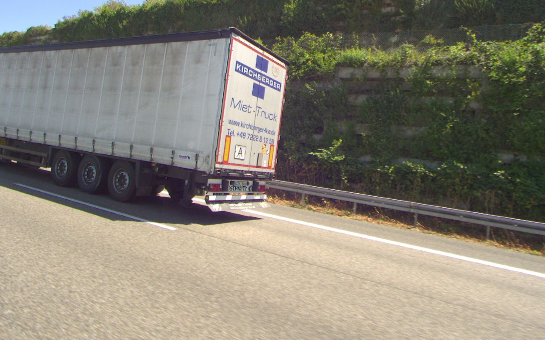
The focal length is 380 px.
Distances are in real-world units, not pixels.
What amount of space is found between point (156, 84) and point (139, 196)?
2578mm

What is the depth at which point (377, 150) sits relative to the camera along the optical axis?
15.7 meters

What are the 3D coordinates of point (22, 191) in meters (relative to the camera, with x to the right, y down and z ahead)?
(-6.14, 0.50, 9.24)

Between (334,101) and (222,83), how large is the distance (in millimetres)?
10107

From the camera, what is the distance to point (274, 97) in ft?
26.1

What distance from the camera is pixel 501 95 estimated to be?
1384 cm

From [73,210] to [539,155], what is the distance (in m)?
14.2

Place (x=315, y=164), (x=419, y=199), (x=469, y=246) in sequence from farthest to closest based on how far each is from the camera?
1. (x=315, y=164)
2. (x=419, y=199)
3. (x=469, y=246)

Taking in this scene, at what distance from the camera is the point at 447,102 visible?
1486 cm

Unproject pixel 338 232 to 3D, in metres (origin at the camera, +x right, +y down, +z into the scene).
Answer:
(1.69, 1.55, 9.81)

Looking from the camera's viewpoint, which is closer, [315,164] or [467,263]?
[467,263]

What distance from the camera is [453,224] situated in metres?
13.2

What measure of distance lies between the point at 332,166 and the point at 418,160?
3.38 metres

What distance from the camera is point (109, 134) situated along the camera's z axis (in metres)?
9.57

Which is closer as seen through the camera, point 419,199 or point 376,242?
point 376,242

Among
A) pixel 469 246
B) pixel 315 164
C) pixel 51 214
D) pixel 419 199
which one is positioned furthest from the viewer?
pixel 315 164

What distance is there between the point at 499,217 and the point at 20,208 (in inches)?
535

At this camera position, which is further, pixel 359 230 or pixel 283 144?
pixel 359 230

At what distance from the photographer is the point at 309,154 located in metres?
16.3

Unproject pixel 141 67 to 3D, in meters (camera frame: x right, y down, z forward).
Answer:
(-3.21, -2.42, 9.15)

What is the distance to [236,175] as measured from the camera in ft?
24.8

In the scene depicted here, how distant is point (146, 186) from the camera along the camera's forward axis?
901cm

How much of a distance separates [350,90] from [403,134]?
3.12m
